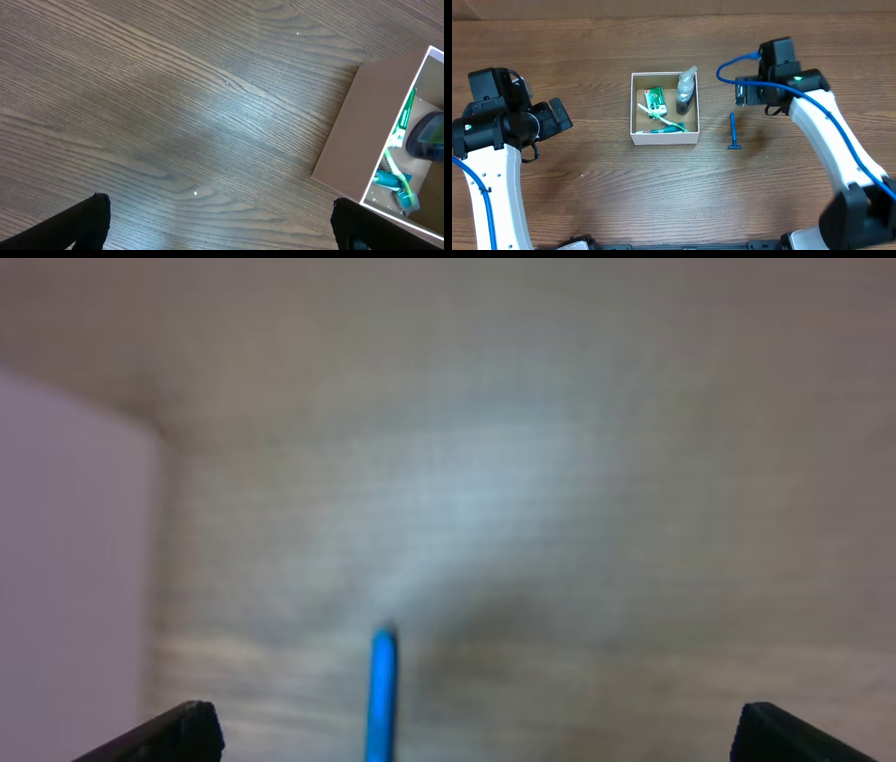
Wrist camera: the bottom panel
Operator: Is it a move to the right to line the TCP up with the blue razor at column 381, row 726? Write 1 for yes and 0 for no.
Robot: 0
Operator: Measured only along the gripper's pointing direction, how far away from the fingertips is the blue razor at column 381, row 726? Tell me briefly.
Robot: Around 10.7 cm forward.
